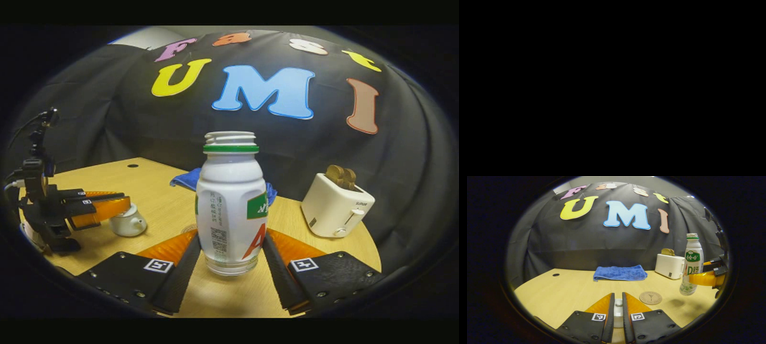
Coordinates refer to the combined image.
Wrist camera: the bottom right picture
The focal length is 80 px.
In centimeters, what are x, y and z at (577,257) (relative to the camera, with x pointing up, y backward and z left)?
(2.8, -54.3, 31.8)

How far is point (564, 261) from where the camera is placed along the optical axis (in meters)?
0.536

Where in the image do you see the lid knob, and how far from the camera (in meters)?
(618, 303), 0.104 meters

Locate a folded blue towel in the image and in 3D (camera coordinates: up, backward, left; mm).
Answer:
[619, 273], at (-92, -485, -21)

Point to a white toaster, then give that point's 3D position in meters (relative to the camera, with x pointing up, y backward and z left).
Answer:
(669, 265), at (-0.036, -0.405, -0.359)

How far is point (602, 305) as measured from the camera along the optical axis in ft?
0.303

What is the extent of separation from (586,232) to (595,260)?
269 mm

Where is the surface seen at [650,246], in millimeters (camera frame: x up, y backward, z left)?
(145, -584, -294)

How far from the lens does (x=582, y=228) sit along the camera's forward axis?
50.0cm

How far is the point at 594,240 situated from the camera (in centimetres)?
52.9

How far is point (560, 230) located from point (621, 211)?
58.3 cm

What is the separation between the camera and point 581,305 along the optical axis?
189 mm

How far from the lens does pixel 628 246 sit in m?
0.567

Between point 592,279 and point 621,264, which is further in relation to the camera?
point 621,264

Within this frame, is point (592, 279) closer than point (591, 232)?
Yes

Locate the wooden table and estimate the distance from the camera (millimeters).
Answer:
[565, 292], 245 millimeters

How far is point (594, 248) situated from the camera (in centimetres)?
53.9

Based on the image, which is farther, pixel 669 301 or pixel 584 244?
pixel 584 244

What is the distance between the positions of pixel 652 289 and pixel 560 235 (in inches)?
31.83

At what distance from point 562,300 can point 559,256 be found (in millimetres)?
499

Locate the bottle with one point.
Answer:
[692,264]

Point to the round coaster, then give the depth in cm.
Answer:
[650,297], 23.4 cm

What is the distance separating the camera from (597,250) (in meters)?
0.547
